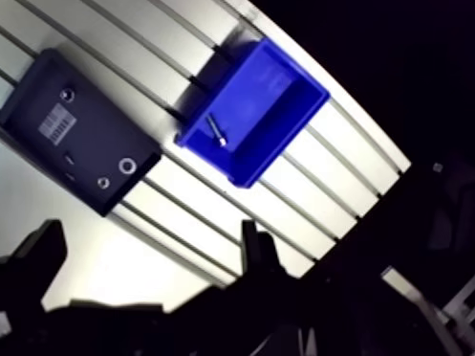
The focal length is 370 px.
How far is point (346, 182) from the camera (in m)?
0.525
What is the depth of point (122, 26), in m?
0.426
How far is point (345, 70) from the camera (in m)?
1.349
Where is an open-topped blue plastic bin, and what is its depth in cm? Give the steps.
Pixel: (263, 103)
Opposite edges: (218, 86), (286, 145)
Apparent span = √((286 − 218)² + (145 − 86)²) = 90 px
Actual span ≈ 10.4 cm
Depth = focal length × actual span / apparent span = 370 × 10.4 / 90 = 42.8 cm
